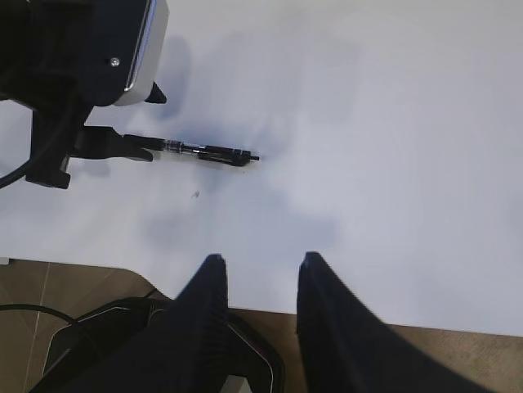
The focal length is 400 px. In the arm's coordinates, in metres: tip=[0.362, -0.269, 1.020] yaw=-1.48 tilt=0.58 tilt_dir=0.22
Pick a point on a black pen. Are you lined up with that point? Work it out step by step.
Black pen: pixel (234, 157)
Spot straight below the gripper: (277, 247)
Error right in the image ≈ -0.039 m
Error up in the image ≈ 0.084 m
Image right, in the arm's axes = (cos(yaw), sin(yaw)) = (cos(-1.48), sin(-1.48)) = (0.091, -0.996)
Image up, in the arm's axes = (-sin(yaw), cos(yaw)) = (0.996, 0.091)
Move = error right * image right + error up * image up = -0.039 * (0.091, -0.996) + 0.084 * (0.996, 0.091) = (0.080, 0.046) m
Goal = tip + move = (0.362, -0.269) + (0.080, 0.046) = (0.442, -0.223) m
Length of the move = sqrt(0.080^2 + 0.046^2) = 0.092 m
Lined up (within 0.02 m)? 0.092 >= 0.02, so no
